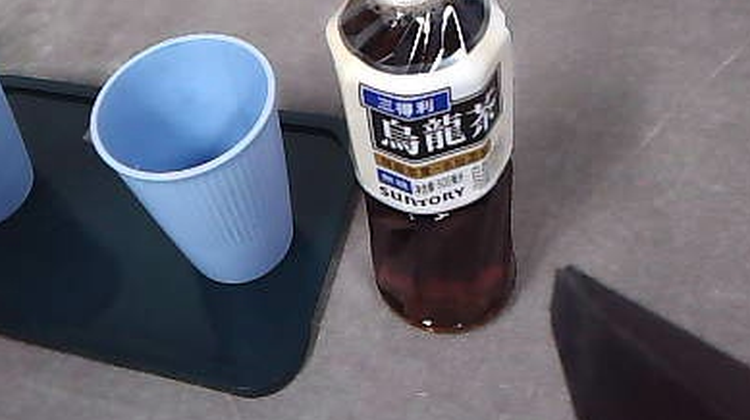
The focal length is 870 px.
Operator: In a 1x2 grid whose cells are indexed by increasing x, which cell contains the tray located at 80,276, column 0 or column 1?
Robot: column 0
Operator: After a horizontal flip (left swapped with right), which half of the image would the part of the tray located at 80,276 be in, right or left?
Robot: right
